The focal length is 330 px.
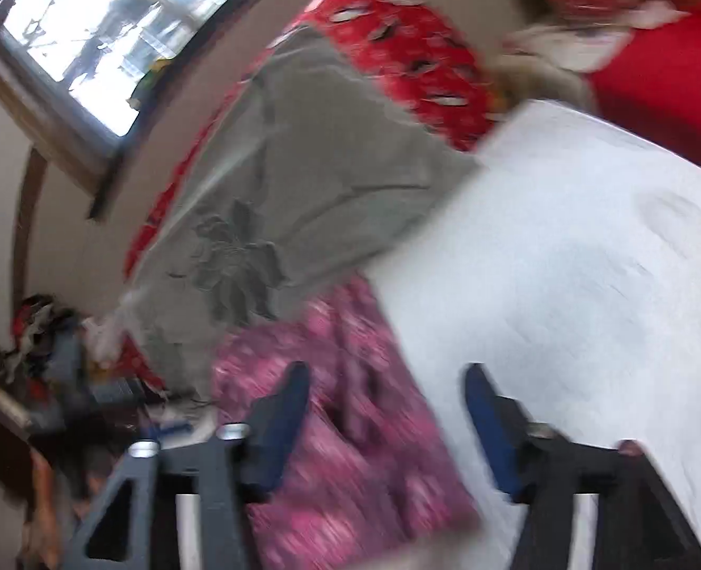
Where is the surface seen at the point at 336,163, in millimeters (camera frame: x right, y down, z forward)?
(-17, -132, 337)

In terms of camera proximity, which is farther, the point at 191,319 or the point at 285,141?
the point at 191,319

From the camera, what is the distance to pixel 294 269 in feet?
1.277

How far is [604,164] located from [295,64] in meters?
0.339

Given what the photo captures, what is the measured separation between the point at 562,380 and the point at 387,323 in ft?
0.534

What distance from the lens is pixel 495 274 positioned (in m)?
0.230

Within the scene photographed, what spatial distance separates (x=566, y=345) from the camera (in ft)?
0.522

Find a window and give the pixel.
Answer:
(113,22)

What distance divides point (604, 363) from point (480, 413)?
0.109 m

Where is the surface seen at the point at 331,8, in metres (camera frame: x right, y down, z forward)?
(-0.038, -0.383, 0.328)

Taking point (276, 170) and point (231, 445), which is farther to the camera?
point (276, 170)

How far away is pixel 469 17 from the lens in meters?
0.517

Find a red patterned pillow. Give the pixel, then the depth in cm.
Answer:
(403,48), 35.4 cm

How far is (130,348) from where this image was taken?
70.5 cm

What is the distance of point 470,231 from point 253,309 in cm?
28.9

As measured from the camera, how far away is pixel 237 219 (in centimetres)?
38.4

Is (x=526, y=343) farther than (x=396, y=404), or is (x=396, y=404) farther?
(x=396, y=404)

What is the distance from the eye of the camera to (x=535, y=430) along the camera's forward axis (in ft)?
0.233

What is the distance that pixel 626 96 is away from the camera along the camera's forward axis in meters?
0.243
